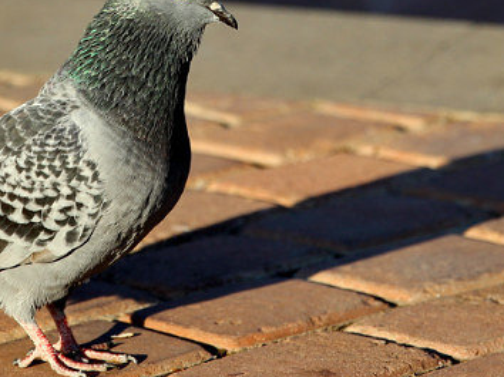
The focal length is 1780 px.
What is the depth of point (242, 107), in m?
4.516
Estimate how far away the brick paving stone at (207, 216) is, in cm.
389.3
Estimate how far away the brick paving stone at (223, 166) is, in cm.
414.1
